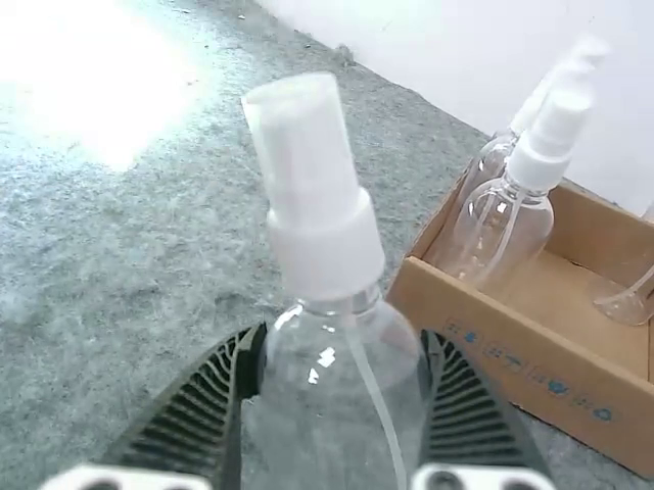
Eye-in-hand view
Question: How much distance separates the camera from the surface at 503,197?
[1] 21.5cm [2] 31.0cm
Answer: 1

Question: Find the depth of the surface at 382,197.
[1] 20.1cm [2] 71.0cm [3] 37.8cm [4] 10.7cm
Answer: 3

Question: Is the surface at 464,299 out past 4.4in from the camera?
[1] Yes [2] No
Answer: 1

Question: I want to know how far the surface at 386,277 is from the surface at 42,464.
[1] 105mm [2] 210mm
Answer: 2

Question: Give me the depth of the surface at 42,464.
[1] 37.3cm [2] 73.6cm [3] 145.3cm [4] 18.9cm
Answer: 4

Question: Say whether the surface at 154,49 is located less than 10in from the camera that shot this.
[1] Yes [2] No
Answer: 2

